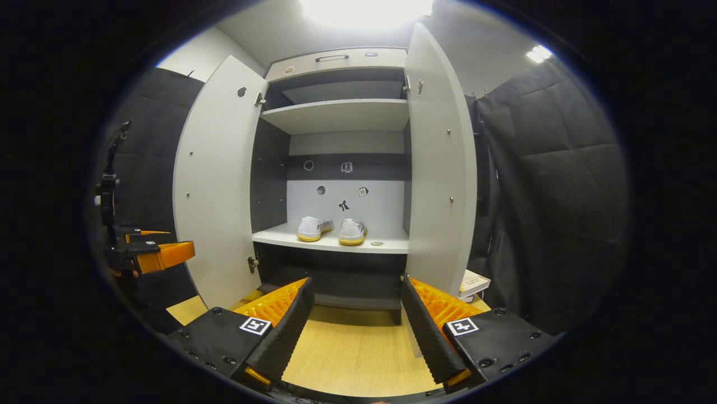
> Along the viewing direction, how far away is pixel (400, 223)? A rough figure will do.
roughly 70 cm
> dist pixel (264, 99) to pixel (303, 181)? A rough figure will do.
roughly 41 cm
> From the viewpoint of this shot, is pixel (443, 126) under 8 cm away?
no
